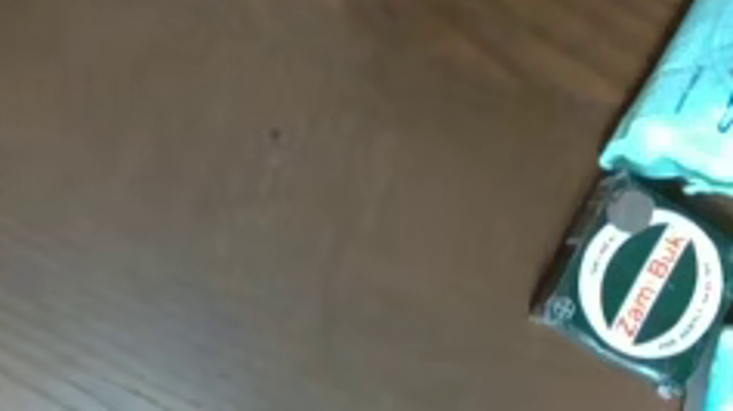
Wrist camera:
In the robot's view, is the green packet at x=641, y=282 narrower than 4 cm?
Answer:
No
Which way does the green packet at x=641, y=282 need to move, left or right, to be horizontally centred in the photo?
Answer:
Left
